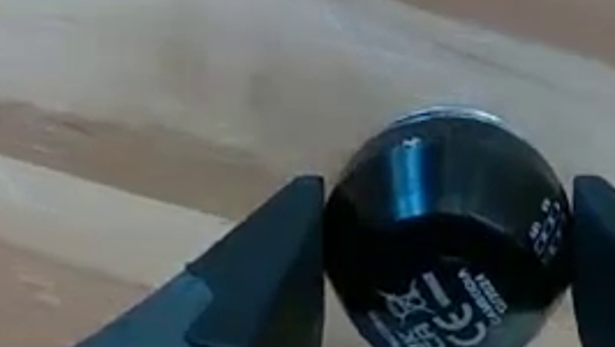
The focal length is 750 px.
### Pick the nearer of the spot at (49, 318) and the spot at (56, 75). Tell me briefly.
Pretty sure it's the spot at (56, 75).

### Quick one: depth of the spot at (299, 33) in centimetres? No need to be exact. Tell me briefly.
Roughly 11 cm from the viewpoint.

### What depth does the camera see the spot at (195, 237) at in centimetres? No need to be exact. Tell me briefly.
Depth: 13 cm.

### Is the gap between the camera and the spot at (230, 121) smaller than 9.3 cm?
no

### Between the spot at (49, 318) and the spot at (56, 75), what's the distance in centimetres? No need to be exact. Tell me briefly.
The distance is about 5 cm.

### For this image, determine the depth of the spot at (98, 223). [centimetres] No need to be exact. Tell me briefly.
Roughly 13 cm from the viewpoint.

### Find the depth of the spot at (262, 63). [centimetres] No need to be exact. Tell me briefly.
It's 11 cm away.

### Measure the straight-line distance from the spot at (230, 121) to the spot at (299, 33). [centimetres] No need to be exact. Tell me briefly.
It's about 2 cm.

